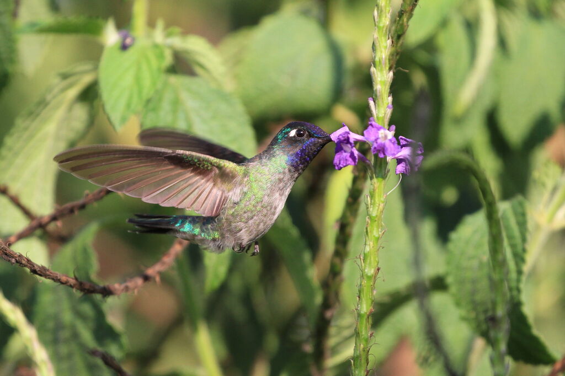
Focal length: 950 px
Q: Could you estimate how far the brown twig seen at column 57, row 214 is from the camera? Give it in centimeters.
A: 31.2 centimeters.
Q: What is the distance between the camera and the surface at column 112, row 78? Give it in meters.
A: 0.340 meters.
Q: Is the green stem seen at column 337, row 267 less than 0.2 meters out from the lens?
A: No.
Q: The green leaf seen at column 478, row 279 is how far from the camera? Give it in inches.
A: 12.8 inches.
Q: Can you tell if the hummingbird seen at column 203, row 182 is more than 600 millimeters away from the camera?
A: No.
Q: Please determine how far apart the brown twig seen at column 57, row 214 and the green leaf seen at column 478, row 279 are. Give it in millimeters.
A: 143 millimeters.
